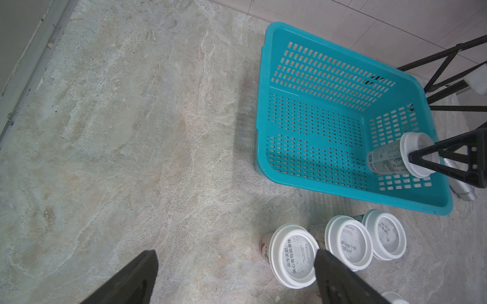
<question>Which way, right or left, is the correct direction to pan the camera to centre the teal basket at (338,105)?</question>
<answer>Right</answer>
<question>Looking at a transparency of this image from its reverse side, is the teal basket at (338,105) to the left or right?</question>
<answer>Left</answer>
